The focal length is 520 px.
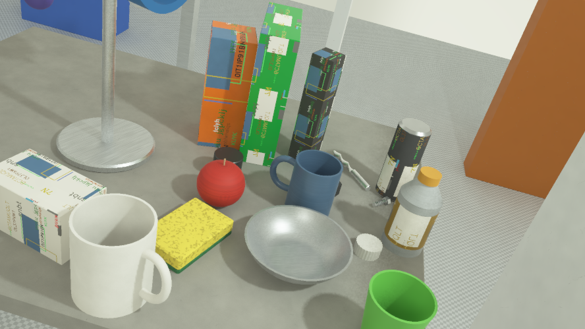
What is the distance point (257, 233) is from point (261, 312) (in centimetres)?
11.9

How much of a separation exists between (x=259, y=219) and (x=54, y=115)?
41.6 centimetres

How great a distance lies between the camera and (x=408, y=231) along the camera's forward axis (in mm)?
724

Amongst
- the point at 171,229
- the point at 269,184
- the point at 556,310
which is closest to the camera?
the point at 171,229

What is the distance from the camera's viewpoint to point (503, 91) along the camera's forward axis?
260.3cm

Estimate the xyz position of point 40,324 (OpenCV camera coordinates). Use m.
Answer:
(-0.754, 0.479, 1.559)

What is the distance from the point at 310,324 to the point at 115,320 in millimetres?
218

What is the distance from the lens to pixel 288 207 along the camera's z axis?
2.399 ft

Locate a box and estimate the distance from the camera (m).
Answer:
(226, 84), 0.824 m

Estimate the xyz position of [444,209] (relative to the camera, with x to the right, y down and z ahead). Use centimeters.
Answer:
(73.9, 22.1, 253.1)

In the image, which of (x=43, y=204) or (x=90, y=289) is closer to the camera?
(x=90, y=289)

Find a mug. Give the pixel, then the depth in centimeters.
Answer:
[309,183], 73.4 centimeters

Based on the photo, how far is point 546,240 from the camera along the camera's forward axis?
106.0 centimetres

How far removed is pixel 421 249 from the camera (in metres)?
0.758

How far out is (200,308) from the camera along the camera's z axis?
1.959 feet

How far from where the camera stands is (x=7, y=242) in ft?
2.032

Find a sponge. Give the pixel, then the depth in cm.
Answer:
(190, 233), 66.1 cm

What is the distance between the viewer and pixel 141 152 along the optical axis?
2.640 feet

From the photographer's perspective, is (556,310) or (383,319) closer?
(383,319)

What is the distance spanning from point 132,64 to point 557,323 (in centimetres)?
95.6
